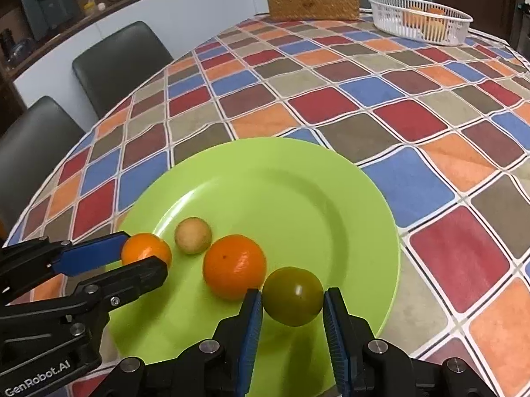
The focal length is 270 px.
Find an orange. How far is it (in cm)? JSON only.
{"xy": [234, 262], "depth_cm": 15.0}
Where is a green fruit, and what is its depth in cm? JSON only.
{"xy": [292, 293], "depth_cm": 11.5}
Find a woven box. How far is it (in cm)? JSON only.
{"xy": [314, 2], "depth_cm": 54.6}
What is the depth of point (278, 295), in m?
0.116
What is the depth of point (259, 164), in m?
0.228
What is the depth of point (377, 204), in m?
0.181
